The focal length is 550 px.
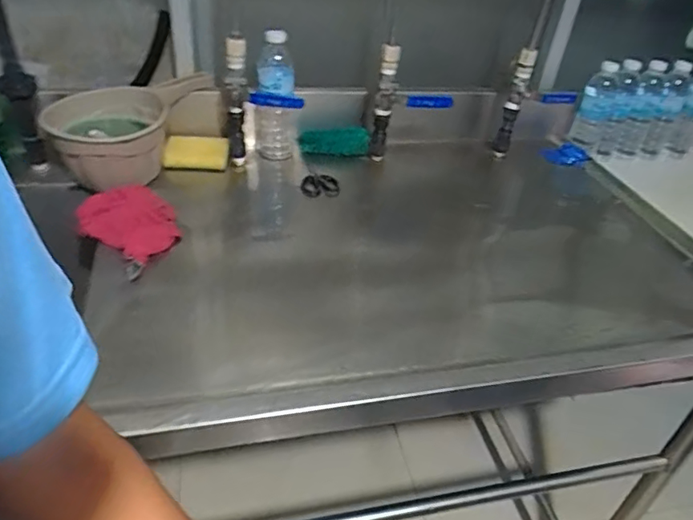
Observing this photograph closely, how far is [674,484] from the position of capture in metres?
1.441

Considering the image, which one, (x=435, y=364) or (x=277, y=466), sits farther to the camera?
(x=277, y=466)

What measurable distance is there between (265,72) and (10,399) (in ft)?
2.322

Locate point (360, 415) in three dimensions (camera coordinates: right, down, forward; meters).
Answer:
(0.015, 0.161, 0.570)

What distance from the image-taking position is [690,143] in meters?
1.123

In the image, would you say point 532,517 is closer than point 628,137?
No

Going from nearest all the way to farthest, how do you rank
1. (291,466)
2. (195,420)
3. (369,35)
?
(195,420) < (369,35) < (291,466)

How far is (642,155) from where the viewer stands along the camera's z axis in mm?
1135

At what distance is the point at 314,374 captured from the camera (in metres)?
0.597

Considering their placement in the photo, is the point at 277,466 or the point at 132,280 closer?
the point at 132,280

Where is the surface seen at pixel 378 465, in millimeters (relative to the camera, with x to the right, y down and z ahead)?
(87, 547, 1470)

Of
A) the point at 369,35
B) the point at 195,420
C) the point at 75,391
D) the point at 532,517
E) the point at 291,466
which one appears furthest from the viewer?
the point at 291,466

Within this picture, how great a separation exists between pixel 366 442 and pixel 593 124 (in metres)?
0.964

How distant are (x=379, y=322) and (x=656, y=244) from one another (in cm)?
44.7

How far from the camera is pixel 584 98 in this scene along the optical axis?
3.409ft

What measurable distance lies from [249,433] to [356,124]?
57.9 cm

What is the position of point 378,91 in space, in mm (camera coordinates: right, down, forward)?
(53, -275, 902)

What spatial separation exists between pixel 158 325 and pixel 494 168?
26.59 inches

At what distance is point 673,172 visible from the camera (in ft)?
4.008

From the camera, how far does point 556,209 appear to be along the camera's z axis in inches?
39.83

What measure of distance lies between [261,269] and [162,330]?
6.71 inches

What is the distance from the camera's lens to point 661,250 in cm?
80.1

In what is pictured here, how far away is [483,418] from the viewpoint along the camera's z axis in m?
1.445
